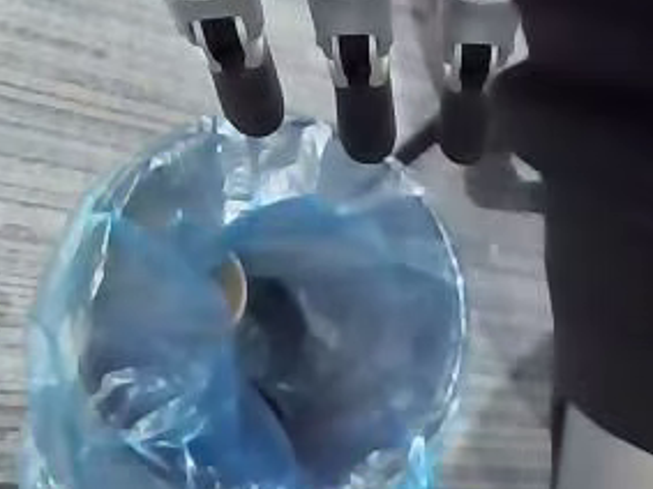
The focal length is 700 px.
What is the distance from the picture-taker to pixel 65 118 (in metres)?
0.58

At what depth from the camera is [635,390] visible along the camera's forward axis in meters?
0.06

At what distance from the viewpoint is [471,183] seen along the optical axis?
682 millimetres

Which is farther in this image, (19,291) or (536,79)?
(19,291)

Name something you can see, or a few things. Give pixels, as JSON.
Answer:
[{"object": "blue bag", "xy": [238, 344]}]

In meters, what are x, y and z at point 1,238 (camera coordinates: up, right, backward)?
(0.004, -0.219, -0.558)

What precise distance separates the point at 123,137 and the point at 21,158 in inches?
2.65

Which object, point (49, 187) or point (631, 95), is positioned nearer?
point (631, 95)

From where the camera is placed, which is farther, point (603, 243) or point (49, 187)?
point (49, 187)

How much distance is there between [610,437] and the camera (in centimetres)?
6.1

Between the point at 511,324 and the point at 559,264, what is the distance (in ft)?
2.06

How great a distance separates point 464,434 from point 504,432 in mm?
42

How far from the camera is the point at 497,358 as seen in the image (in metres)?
0.65

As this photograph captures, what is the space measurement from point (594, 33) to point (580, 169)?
1.1 cm

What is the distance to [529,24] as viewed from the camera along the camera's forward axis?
0.06m

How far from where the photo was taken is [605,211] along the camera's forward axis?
54 mm

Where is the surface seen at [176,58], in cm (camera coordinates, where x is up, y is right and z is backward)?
(15.0, -11.5, -61.1)

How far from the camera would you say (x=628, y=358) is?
2.24 inches
